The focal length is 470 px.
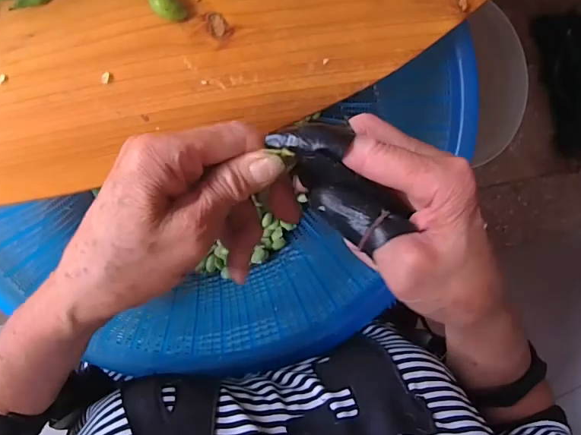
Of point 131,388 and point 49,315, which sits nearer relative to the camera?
point 49,315

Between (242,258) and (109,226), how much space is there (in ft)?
0.259

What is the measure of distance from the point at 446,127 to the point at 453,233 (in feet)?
0.457

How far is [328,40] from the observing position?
25.9 centimetres

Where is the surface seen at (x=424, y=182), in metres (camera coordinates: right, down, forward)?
(0.063, -0.015, 0.210)

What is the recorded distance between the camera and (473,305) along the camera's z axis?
0.708 ft

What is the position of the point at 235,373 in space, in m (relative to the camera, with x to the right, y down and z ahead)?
(-0.034, 0.108, 0.307)

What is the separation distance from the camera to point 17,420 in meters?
0.237

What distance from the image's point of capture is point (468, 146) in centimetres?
31.1

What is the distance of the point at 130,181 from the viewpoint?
0.197 m

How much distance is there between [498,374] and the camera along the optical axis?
279 millimetres

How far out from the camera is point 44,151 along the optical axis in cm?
24.6

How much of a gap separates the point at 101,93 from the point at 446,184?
0.192 metres

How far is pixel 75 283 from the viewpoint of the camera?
0.641 feet

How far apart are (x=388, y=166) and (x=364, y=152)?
0.044ft

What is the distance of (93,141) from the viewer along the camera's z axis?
249 mm

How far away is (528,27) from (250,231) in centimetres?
121.1

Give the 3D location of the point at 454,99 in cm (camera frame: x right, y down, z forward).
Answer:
(12.0, -8.0, 31.2)

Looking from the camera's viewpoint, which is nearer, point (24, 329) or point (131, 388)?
point (24, 329)

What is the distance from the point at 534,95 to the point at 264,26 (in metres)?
1.171
